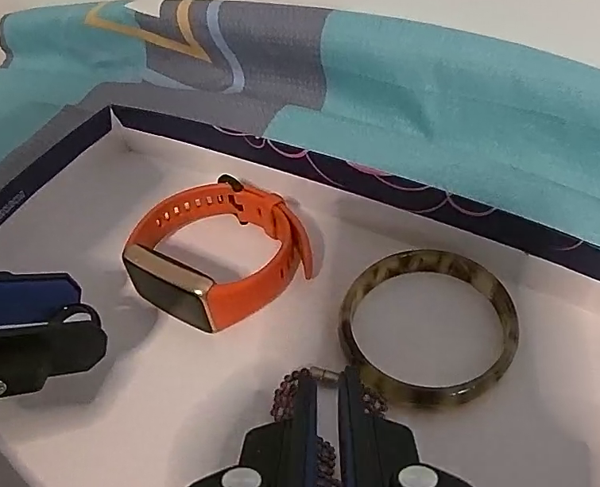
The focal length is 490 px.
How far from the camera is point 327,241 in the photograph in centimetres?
19.7

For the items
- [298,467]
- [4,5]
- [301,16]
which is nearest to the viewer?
[298,467]

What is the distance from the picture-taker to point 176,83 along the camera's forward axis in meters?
0.355

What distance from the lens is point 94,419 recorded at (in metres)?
0.155

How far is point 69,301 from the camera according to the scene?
0.159 meters

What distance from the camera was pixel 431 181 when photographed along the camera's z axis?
0.721 ft

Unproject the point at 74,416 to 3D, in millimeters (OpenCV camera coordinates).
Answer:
(-83, 62, 157)

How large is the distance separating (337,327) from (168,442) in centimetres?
7.0

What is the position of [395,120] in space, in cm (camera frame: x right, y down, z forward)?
(5.4, -7.1, 27.1)

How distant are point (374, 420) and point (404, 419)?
53mm

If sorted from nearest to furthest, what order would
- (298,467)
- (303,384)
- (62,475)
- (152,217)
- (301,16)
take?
(298,467), (303,384), (62,475), (152,217), (301,16)

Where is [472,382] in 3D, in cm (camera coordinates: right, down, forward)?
(5.3, 4.3, 14.0)

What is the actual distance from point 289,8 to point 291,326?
208mm

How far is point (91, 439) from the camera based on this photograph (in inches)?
5.91

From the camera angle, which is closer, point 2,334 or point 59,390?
point 2,334

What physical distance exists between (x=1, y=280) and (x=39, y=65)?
377mm

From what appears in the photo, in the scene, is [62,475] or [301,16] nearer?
[62,475]

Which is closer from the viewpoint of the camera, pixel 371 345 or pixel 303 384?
pixel 303 384

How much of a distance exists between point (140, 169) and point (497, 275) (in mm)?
185

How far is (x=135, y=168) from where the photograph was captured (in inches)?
9.90

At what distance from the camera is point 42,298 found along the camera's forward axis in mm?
152

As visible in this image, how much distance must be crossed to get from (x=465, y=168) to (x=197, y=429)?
0.579 ft

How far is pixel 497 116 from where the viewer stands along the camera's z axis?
0.771 ft
